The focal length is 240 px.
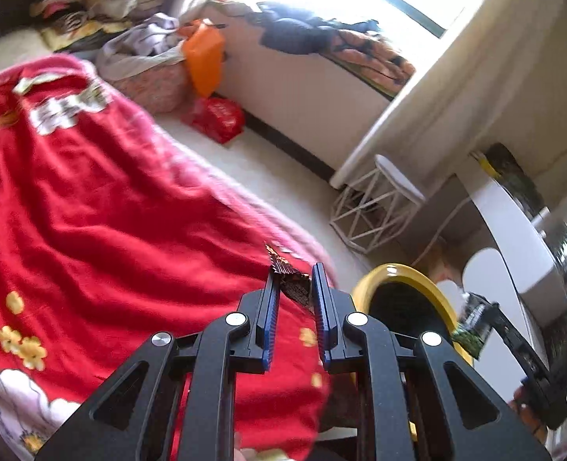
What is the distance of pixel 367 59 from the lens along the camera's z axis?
0.98 m

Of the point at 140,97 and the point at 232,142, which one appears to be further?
the point at 232,142

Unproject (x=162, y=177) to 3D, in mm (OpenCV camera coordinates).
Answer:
(-129, -55, 230)

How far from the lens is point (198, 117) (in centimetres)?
119.5

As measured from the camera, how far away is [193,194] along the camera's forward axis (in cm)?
24.2

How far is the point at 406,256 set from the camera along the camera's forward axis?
1.41 m

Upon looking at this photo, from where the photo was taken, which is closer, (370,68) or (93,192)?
(93,192)

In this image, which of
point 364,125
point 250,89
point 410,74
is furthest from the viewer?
point 250,89

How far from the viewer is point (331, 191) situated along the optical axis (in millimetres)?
1434

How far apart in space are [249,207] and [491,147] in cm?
142.0

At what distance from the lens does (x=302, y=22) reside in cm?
94.9

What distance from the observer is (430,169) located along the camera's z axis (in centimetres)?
111.5

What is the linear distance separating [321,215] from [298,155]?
18.33 inches

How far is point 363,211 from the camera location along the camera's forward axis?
4.628 ft

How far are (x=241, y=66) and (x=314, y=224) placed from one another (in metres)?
1.06

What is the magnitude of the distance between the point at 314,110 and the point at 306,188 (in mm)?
462

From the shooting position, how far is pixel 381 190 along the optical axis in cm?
106.9

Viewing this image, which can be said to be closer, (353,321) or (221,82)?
(353,321)

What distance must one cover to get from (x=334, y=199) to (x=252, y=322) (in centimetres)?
137.7

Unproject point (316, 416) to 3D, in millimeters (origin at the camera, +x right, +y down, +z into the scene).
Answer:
(30, 182, 183)

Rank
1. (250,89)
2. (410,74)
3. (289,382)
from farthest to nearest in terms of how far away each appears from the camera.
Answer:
(250,89) → (410,74) → (289,382)

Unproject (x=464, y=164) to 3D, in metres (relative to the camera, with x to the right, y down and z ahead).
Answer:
(0.962, -0.340, 0.987)

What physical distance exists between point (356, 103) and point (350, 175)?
0.42m
